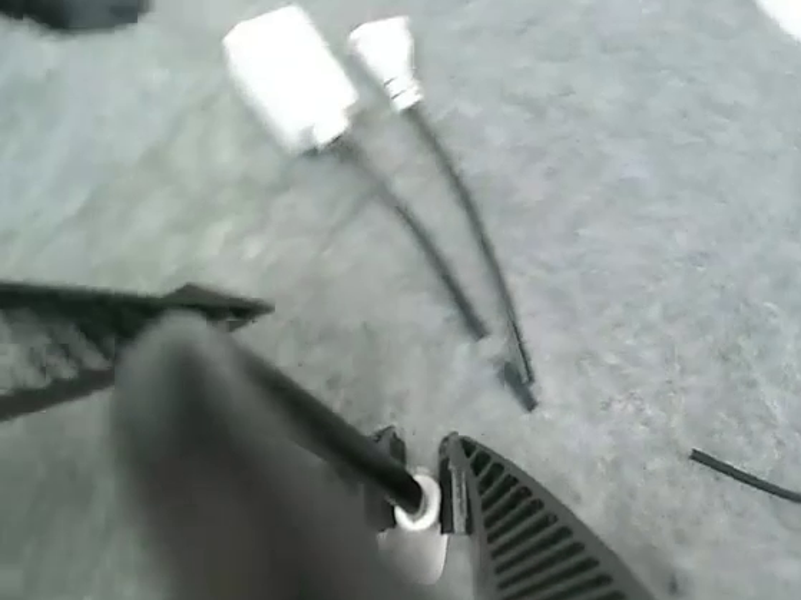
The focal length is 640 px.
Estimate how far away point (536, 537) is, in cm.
9.9
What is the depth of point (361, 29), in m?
0.287
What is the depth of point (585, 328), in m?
0.267
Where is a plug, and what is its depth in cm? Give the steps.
Location: (284, 70)
Edge pixels: (251, 106), (331, 53)
Span in the image = sqrt((331 - 251)**2 + (106 - 53)**2) = 96 px
Physical span ~ 3.9 cm
Depth = focal length * physical span / span in the image = 640 * 3.9 / 96 = 26.0 cm
